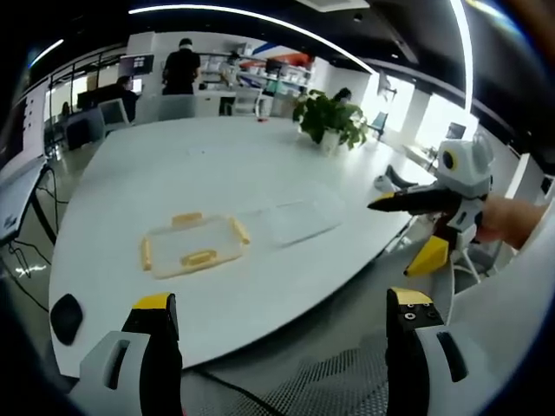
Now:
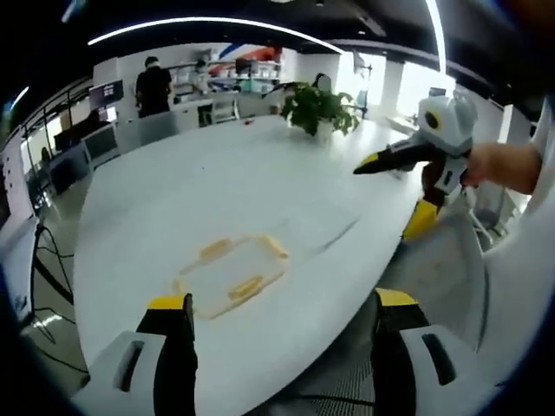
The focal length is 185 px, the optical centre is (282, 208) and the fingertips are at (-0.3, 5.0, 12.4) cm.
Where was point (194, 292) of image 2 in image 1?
[155, 251]
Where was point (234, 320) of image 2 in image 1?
[182, 286]
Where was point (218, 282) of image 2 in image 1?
[178, 248]
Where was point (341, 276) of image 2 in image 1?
[297, 274]
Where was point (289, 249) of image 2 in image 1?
[252, 236]
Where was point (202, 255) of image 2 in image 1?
[173, 222]
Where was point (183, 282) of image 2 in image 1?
[150, 241]
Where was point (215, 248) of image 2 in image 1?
[185, 218]
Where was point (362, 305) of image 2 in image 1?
[311, 309]
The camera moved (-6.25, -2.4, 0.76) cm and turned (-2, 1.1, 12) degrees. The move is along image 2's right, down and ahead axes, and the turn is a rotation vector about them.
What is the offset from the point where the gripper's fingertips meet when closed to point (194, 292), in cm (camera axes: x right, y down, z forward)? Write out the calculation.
Same point in image 1: (155, 251)
Lens distortion: too large to triangulate
Depth by eye ~ 25.5 cm
Right of the camera ~ -14.3 cm
Down from the camera ~ 13.7 cm
Offset = (right, down, depth) - fingertips = (-14.3, 13.7, 25.5) - (-0.3, 5.0, 12.4) = (-14.0, 8.7, 13.1) cm
Would closing now pinch that exact spot? no
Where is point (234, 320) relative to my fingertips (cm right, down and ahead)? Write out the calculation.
Same point in image 1: (182, 286)
Lens distortion: too large to triangulate
Depth by eye ~ 23.0 cm
Right of the camera ~ -7.1 cm
Down from the camera ~ 16.5 cm
Offset = (right, down, depth) - fingertips = (-7.1, 16.5, 23.0) - (-0.3, 5.0, 12.4) = (-6.8, 11.5, 10.6) cm
Would closing now pinch that exact spot? no
